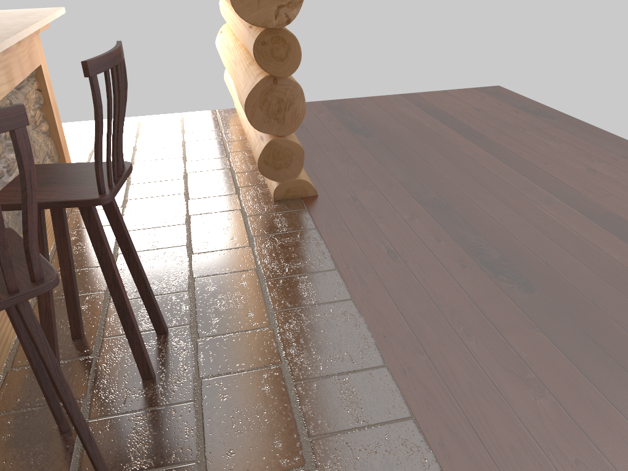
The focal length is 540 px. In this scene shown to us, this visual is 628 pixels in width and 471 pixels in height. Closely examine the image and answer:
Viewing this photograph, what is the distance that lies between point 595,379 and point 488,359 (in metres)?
0.43

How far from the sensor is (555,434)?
200 cm

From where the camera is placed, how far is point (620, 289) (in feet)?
9.21

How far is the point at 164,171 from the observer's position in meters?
4.47

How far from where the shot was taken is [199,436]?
6.69 ft

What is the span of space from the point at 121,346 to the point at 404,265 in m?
1.55

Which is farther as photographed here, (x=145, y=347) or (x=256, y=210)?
(x=256, y=210)

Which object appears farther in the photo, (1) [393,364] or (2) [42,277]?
(1) [393,364]

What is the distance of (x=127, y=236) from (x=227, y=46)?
3225 mm

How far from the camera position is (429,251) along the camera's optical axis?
320 centimetres

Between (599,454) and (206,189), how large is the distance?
3058mm

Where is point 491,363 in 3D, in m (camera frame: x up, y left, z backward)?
(-0.55, -0.77, -2.35)

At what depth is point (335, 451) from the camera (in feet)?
6.44

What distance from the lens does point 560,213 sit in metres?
3.60

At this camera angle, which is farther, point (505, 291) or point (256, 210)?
point (256, 210)

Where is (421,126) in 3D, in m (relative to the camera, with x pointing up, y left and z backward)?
(1.07, -1.06, -5.35)

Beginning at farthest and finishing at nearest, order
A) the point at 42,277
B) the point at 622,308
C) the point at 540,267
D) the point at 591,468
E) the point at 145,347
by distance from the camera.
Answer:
1. the point at 540,267
2. the point at 622,308
3. the point at 145,347
4. the point at 591,468
5. the point at 42,277

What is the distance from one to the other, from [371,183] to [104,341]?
231 centimetres

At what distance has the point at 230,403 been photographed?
7.17 ft

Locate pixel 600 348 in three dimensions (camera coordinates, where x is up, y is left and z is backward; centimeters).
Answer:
(-50, -127, -241)

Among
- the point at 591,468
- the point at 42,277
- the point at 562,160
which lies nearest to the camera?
the point at 42,277

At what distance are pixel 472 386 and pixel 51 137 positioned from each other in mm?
3324

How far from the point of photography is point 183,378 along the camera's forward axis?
91.4 inches
